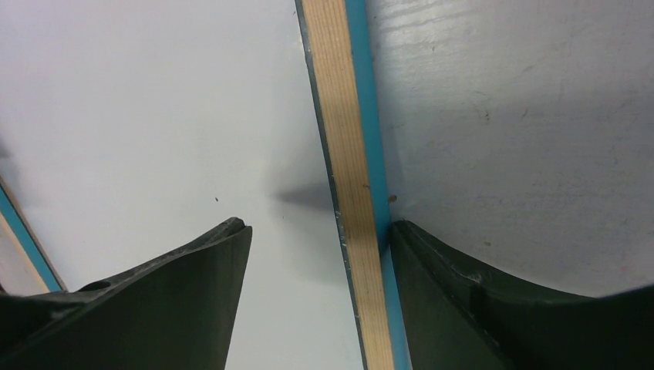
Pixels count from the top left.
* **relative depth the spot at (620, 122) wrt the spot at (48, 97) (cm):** -11.6
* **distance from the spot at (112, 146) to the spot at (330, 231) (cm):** 15.3
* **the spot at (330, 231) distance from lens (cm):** 16.8
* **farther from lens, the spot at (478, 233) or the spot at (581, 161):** spot at (478, 233)
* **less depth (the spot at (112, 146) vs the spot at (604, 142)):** spot at (604, 142)
